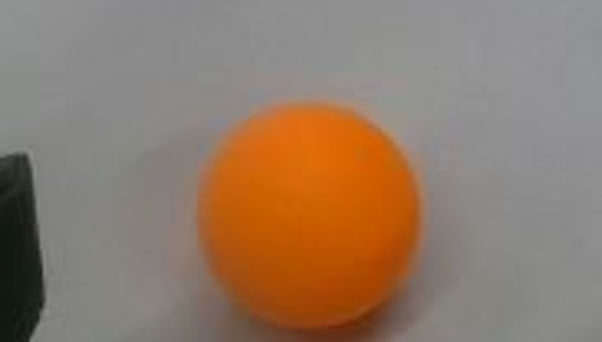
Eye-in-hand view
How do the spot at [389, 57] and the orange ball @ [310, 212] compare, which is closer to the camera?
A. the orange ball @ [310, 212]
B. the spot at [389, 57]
A. the orange ball @ [310, 212]
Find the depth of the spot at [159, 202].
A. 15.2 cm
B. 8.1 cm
A. 15.2 cm
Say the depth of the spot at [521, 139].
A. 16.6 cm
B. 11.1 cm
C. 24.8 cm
A. 16.6 cm
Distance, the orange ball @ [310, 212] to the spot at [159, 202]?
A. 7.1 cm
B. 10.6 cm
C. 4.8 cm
C. 4.8 cm
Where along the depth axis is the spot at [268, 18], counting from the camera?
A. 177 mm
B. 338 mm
A. 177 mm
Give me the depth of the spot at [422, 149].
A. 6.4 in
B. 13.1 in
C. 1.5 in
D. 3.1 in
A. 6.4 in
